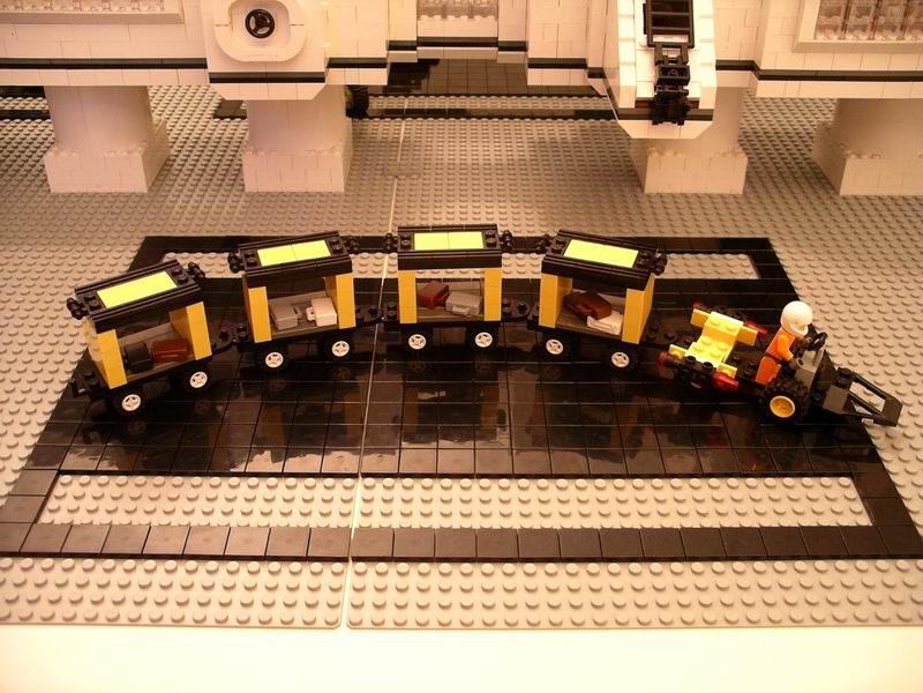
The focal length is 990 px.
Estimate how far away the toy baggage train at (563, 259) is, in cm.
46.0
